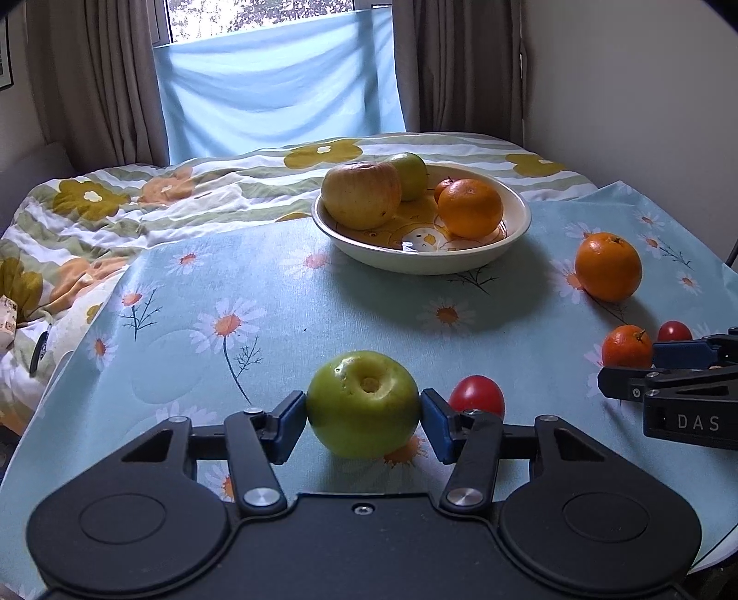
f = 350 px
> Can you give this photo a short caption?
Gripper holding fruit over a floral tablecloth
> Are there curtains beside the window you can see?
Yes, there are.
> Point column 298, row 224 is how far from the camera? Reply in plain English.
I'd say 35.4cm.
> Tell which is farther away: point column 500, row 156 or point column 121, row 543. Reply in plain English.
Looks like point column 500, row 156.
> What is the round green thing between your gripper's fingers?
A green apple
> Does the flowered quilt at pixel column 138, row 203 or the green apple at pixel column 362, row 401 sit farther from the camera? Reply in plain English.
Probably the flowered quilt.
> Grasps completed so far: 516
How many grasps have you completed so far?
I have completed 516 grasps so far.
